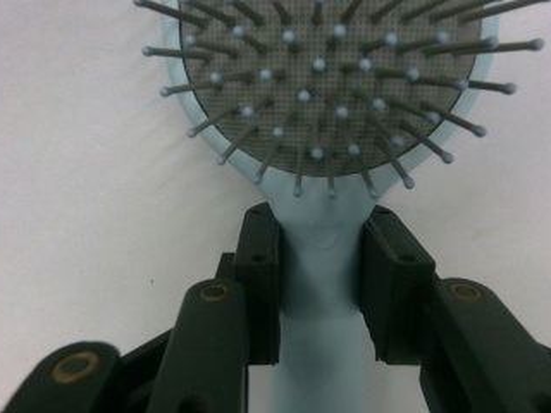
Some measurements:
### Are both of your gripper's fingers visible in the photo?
Yes, both of my black gripper fingers are visible.

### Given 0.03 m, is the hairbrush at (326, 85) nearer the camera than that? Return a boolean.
false

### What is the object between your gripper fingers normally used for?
It is normally used for brushing and detangling hair.

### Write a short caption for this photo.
Light blue hairbrush between black gripper fingers

